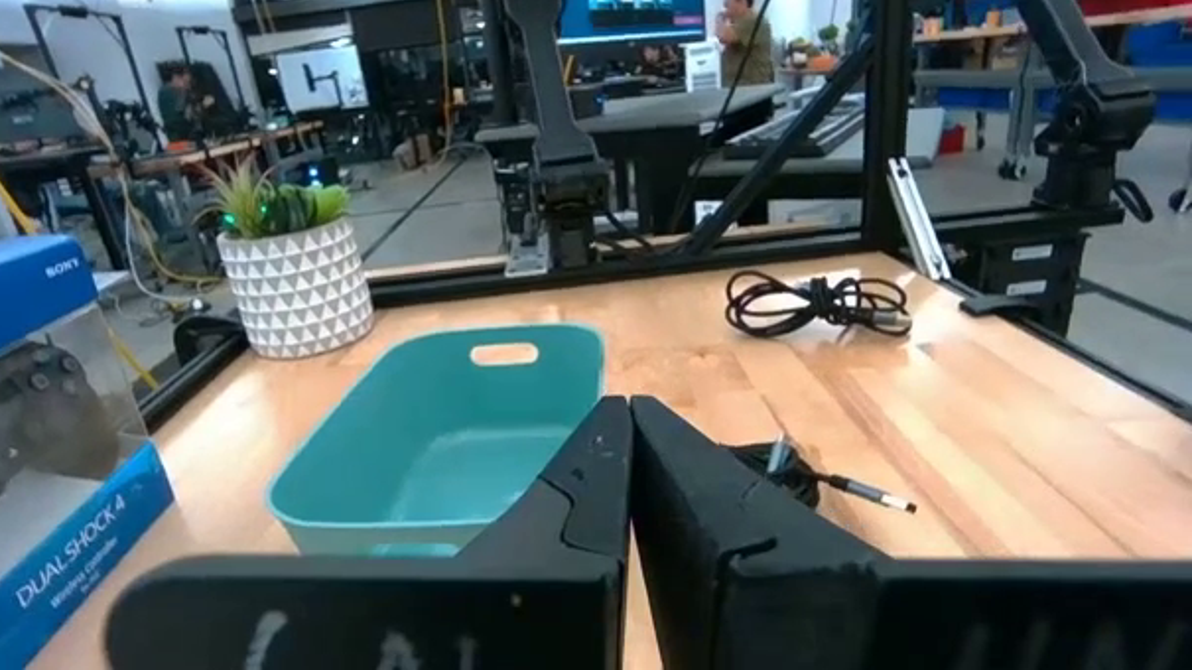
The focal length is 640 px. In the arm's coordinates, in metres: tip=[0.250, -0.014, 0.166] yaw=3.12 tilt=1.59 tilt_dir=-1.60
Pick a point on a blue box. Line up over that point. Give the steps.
Blue box: pixel (52, 491)
Where the gripper would land: below the picture
Error right in the picture ~ -0.310 m
Error up in the picture ~ 0.201 m
Picture right, in the arm's axes = (cos(yaw), sin(yaw)) = (cos(3.12), sin(3.12)) = (-1.000, 0.022)
Picture up, in the arm's axes = (-sin(yaw), cos(yaw)) = (-0.022, -1.000)
Move = error right * picture right + error up * picture up = -0.310 * (-1.000, 0.022) + 0.201 * (-0.022, -1.000) = (0.306, -0.208) m
Target = tip + move = (0.250, -0.014) + (0.306, -0.208) = (0.556, -0.222) m
Distance to move = sqrt(0.306**2 + (-0.208)**2) = 0.370 m
Already lined up (within 0.02 m)? 0.370 >= 0.02, so no
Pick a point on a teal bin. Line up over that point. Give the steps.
Teal bin: pixel (446, 430)
Where the gripper would land: below the picture
Error right in the picture ~ -0.118 m
Error up in the picture ~ 0.311 m
Picture right, in the arm's axes = (cos(yaw), sin(yaw)) = (cos(3.12), sin(3.12)) = (-1.000, 0.022)
Picture up, in the arm's axes = (-sin(yaw), cos(yaw)) = (-0.022, -1.000)
Move = error right * picture right + error up * picture up = -0.118 * (-1.000, 0.022) + 0.311 * (-0.022, -1.000) = (0.111, -0.314) m
Target = tip + move = (0.250, -0.014) + (0.111, -0.314) = (0.361, -0.328) m
Distance to move = sqrt(0.111**2 + (-0.314)**2) = 0.333 m
Already lined up (within 0.02 m)? 0.333 >= 0.02, so no
